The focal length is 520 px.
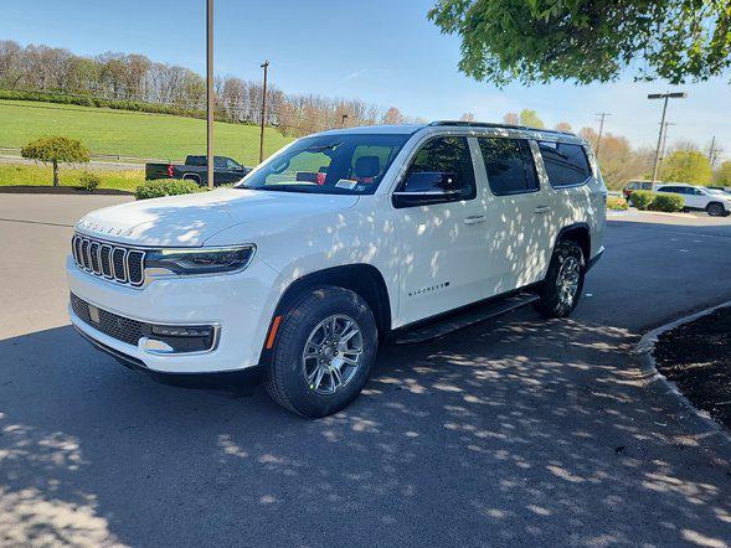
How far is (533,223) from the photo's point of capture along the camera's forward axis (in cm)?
526

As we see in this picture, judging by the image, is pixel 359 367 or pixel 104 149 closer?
pixel 359 367

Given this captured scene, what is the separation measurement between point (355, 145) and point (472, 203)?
1.10 metres

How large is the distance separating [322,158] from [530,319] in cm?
341

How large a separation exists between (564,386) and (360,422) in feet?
6.16

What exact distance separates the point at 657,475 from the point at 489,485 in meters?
1.05

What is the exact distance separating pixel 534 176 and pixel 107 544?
472 cm

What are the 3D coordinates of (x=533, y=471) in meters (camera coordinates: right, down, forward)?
(1.00, 1.18, 3.16)

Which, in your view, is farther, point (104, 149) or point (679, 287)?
point (104, 149)

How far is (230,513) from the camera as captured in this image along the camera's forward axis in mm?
2677

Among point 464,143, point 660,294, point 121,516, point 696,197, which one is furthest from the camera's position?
point 696,197

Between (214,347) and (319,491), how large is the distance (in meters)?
1.01

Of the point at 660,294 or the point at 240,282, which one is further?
the point at 660,294

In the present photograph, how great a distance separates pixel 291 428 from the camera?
3.54m

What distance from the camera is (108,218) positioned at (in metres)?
3.47

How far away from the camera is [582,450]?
3.41 m

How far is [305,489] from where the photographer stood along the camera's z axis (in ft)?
9.52

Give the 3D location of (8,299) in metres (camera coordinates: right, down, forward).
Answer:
(-4.32, 0.31, 6.27)

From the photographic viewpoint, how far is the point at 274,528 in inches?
102

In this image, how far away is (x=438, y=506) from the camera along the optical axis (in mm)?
2799

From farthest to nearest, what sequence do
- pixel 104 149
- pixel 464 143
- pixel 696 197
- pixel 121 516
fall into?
pixel 104 149, pixel 696 197, pixel 464 143, pixel 121 516

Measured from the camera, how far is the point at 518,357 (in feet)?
16.6

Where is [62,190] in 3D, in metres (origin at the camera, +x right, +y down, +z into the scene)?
(-12.97, -3.59, 22.17)
